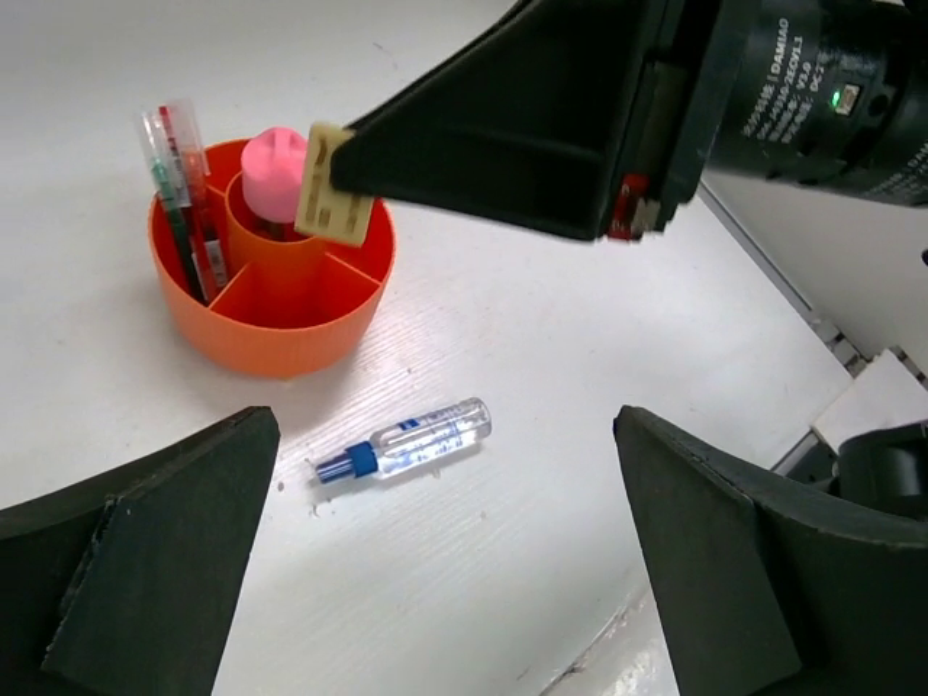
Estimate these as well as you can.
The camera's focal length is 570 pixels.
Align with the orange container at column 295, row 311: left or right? Left!
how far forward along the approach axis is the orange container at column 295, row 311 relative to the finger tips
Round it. About 0.18 m along the axis.
